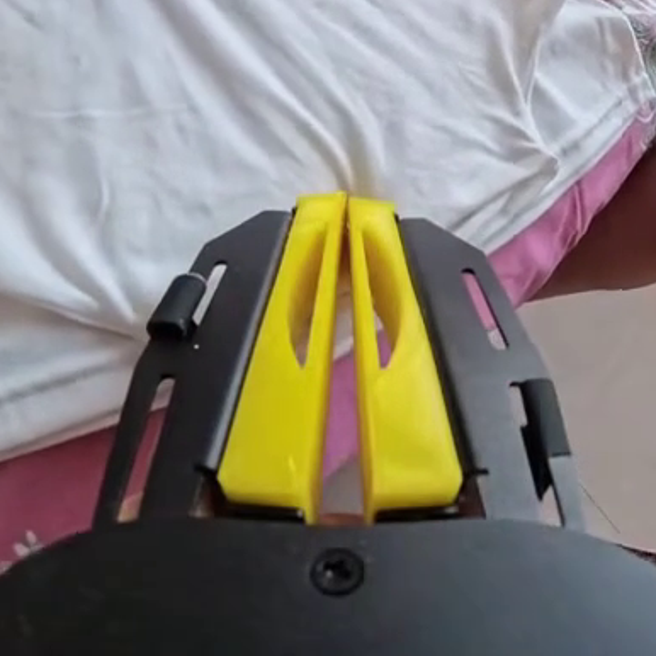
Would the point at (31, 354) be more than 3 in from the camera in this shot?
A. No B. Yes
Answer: B
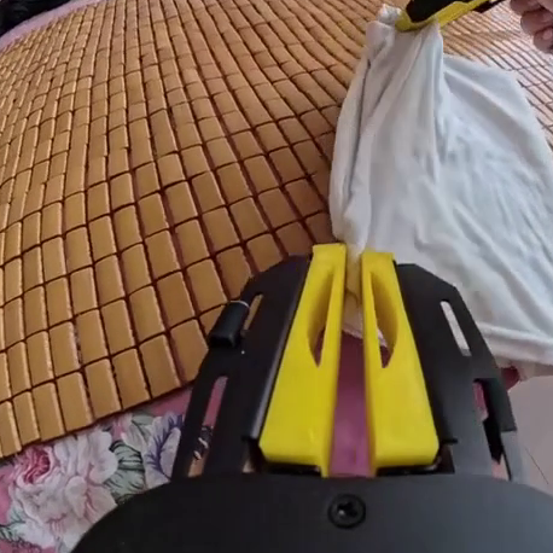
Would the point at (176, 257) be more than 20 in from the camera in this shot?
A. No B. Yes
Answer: A
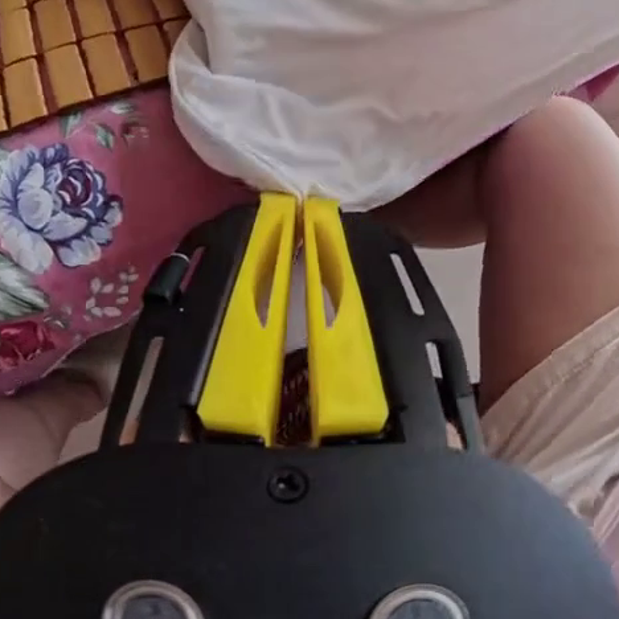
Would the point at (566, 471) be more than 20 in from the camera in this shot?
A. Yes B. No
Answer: B
